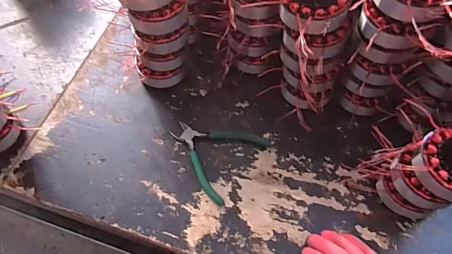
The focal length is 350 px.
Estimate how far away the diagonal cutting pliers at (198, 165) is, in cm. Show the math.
Opposite edges: (170, 132), (270, 145)
Physical size parallel to the image plane ≈ 15.7 cm
Size in pixels = √((270 - 170)² + (145 - 132)²) = 101 px
Depth = focal length · physical size / size in pixels = 350 · 15.7 / 101 = 54.4 cm
